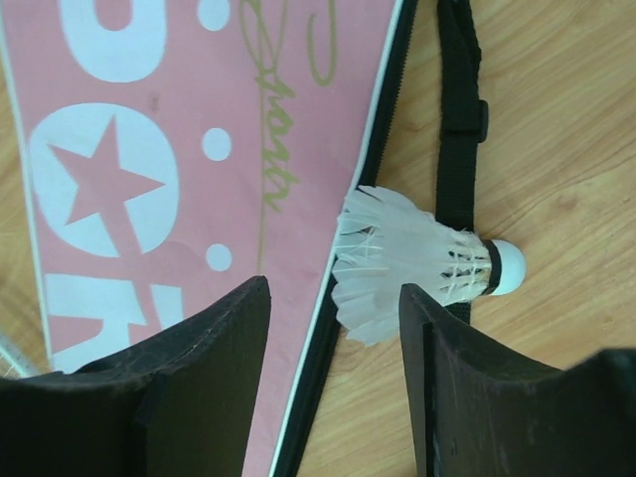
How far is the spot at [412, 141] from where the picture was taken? 21.1 cm
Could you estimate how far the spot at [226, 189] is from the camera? 23.5 cm
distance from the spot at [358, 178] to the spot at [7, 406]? 17.6 cm
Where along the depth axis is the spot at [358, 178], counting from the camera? 20.5 cm
